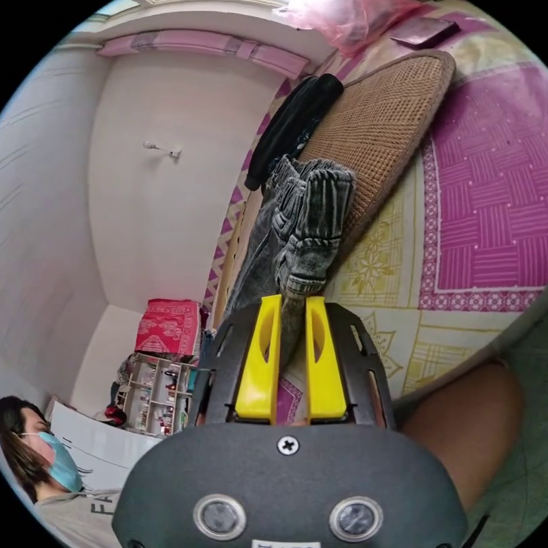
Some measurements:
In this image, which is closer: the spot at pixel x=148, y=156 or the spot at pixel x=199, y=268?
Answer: The spot at pixel x=148, y=156
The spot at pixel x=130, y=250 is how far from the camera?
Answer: 3.63 m
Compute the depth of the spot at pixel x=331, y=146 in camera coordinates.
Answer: 0.48 m
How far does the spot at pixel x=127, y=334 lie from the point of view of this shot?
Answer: 4.30 m
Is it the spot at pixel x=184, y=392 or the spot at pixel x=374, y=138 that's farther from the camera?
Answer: The spot at pixel x=184, y=392
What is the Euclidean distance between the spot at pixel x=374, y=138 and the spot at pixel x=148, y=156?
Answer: 3.61 m
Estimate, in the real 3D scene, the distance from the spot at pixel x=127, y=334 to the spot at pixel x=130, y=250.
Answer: 2.42 m
